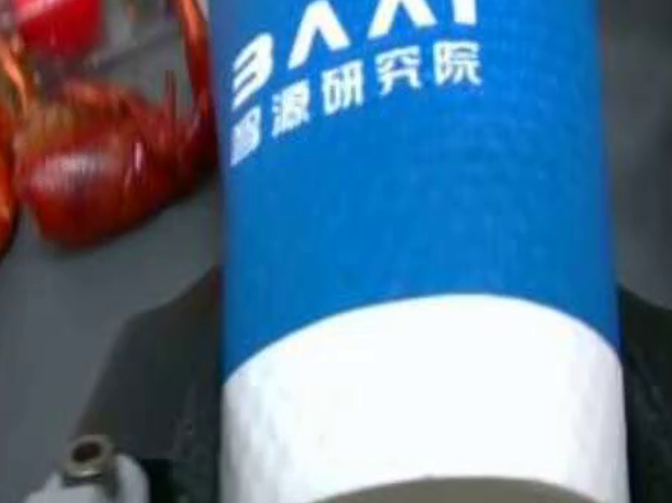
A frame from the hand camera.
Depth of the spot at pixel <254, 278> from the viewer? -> The camera is 0.093 metres from the spot at pixel <254, 278>.
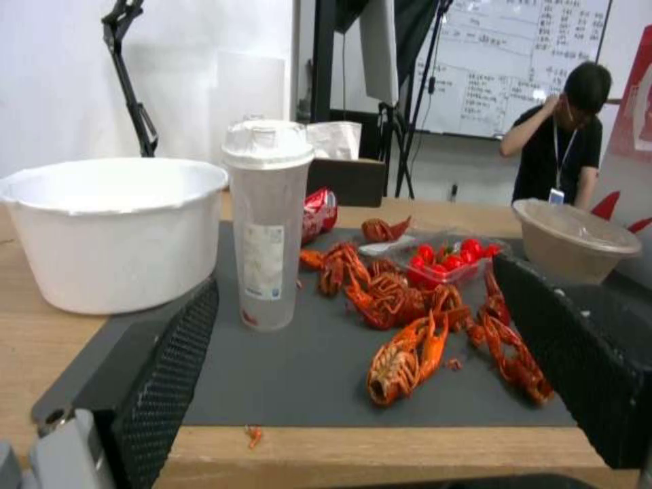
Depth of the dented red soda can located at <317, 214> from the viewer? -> The camera is 0.545 metres from the dented red soda can located at <317, 214>.
